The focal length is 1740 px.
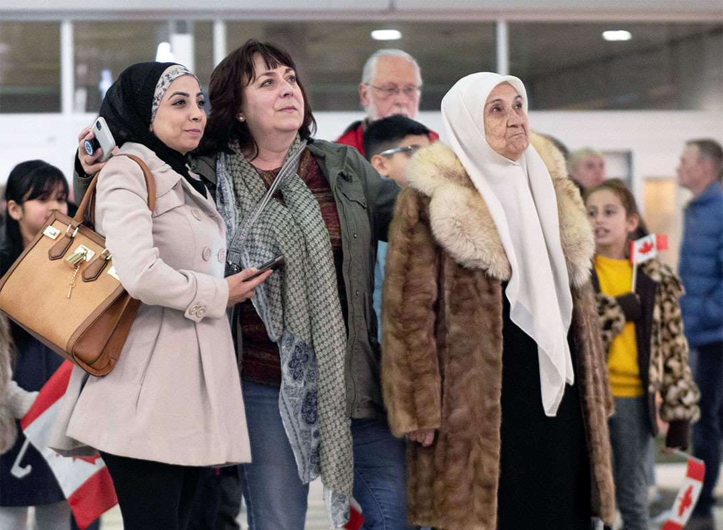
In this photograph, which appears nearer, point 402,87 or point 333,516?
point 333,516

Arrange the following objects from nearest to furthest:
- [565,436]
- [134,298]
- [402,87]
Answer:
[134,298] → [565,436] → [402,87]

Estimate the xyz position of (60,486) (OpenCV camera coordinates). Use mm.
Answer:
(-1062, 781, 6141)

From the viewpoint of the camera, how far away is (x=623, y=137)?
543 inches

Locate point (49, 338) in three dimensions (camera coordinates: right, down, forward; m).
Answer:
(-0.79, 0.19, 4.40)

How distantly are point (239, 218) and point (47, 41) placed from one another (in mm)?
8286

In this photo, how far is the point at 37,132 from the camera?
12977 mm

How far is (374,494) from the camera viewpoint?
5469 mm

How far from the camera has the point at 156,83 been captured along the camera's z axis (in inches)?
188

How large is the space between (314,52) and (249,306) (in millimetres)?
8280

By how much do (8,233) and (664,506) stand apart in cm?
483

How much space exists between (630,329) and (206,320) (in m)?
3.54

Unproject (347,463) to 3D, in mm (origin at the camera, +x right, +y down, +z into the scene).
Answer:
(-41, 598, 5242)

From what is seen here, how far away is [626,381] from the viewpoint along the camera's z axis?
7.77 metres

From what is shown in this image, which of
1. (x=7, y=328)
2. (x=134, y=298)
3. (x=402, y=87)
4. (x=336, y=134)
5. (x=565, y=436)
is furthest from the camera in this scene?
(x=336, y=134)

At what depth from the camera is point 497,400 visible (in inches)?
207

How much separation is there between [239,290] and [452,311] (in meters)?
0.85

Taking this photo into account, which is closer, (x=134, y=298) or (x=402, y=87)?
(x=134, y=298)

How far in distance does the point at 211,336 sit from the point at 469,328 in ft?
3.12

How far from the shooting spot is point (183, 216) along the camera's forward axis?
472cm

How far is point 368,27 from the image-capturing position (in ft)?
44.2

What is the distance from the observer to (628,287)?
7.96 metres

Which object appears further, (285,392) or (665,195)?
(665,195)
